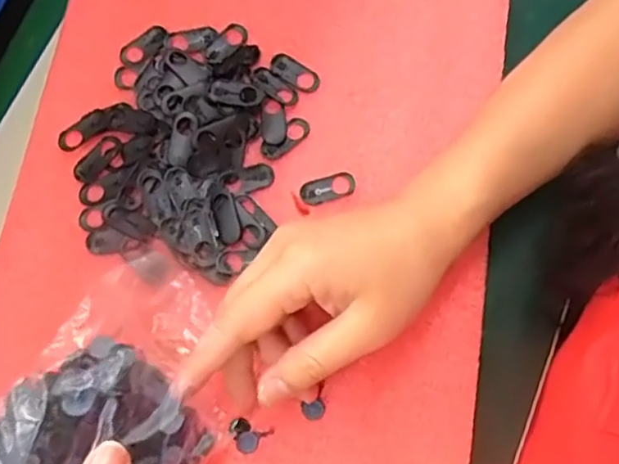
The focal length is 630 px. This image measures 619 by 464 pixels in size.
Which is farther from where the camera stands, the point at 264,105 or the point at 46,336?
the point at 264,105

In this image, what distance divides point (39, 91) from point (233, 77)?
0.115m

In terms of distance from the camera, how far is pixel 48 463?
0.792 ft

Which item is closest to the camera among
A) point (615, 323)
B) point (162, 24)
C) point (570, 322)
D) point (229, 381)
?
point (615, 323)

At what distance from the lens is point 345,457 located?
31.7 cm

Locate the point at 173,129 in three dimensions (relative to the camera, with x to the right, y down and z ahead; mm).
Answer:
(-76, -57, 355)

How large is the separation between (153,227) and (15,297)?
0.082 metres

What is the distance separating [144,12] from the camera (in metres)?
0.385

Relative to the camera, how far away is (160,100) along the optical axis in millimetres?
359

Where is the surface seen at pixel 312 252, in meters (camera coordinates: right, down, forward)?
(0.001, 0.009, 0.272)

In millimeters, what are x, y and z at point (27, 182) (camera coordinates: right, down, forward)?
(-158, -28, 355)

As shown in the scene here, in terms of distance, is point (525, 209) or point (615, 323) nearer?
point (615, 323)

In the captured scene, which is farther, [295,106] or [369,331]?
[295,106]

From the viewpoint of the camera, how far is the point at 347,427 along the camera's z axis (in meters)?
0.320

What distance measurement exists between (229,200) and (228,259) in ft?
0.105

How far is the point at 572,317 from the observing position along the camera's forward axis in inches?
13.25

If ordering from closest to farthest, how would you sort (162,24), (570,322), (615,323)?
1. (615,323)
2. (570,322)
3. (162,24)

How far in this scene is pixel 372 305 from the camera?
0.273m

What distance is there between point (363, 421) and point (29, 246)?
203 mm

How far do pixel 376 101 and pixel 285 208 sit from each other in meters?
0.083

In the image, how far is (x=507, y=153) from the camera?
303 mm

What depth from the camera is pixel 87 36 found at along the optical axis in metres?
0.383

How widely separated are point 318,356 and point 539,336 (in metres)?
0.137
